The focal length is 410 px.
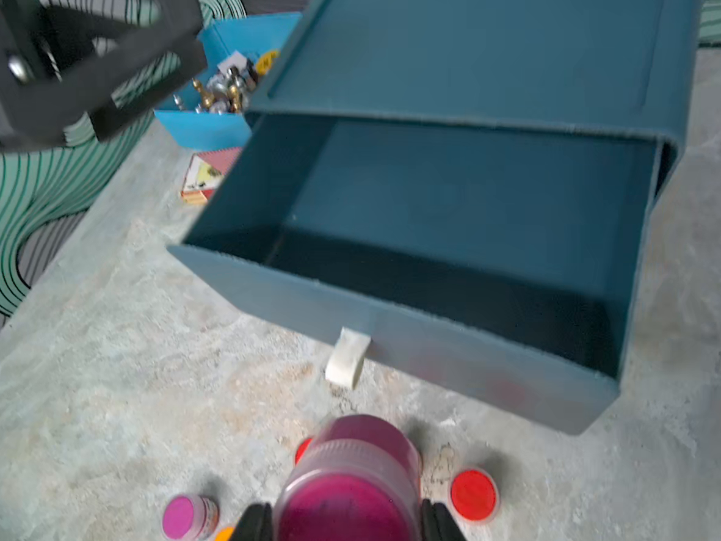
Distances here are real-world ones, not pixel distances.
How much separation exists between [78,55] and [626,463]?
1.229ft

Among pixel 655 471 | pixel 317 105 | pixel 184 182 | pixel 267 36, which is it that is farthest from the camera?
pixel 267 36

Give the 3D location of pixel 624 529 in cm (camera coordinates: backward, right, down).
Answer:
(-26.6, 16.9, 15.6)

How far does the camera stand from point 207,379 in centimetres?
40.3

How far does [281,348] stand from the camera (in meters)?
0.40

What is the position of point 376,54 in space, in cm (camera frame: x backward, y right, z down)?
(-20.9, 0.7, -9.9)

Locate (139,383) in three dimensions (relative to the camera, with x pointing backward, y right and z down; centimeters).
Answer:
(-42.4, -23.8, 11.4)

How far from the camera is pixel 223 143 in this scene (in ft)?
1.83

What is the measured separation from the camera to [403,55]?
0.20 metres

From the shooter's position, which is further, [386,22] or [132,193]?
[132,193]

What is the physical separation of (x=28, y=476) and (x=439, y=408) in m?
0.43

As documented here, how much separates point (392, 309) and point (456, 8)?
151 mm

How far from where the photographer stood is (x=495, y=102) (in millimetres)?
171

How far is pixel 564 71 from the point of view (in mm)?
169

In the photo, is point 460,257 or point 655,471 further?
point 655,471

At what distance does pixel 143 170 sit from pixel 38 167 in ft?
0.50

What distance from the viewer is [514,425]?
31.1 centimetres

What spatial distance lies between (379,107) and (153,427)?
1.205 feet

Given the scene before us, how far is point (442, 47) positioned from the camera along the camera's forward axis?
0.20 metres

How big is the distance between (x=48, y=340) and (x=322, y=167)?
0.46 m

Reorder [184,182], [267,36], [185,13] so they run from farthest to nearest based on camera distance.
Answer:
[267,36]
[184,182]
[185,13]

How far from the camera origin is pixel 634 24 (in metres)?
0.17
